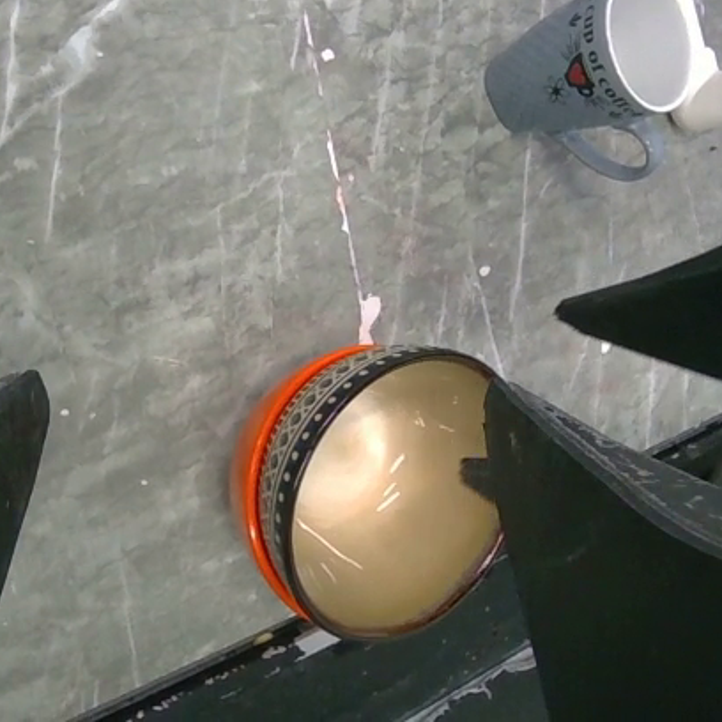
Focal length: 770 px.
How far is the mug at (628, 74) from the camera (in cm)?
37.8
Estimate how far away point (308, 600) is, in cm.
26.2
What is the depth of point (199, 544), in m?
0.327
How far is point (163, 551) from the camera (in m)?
0.319
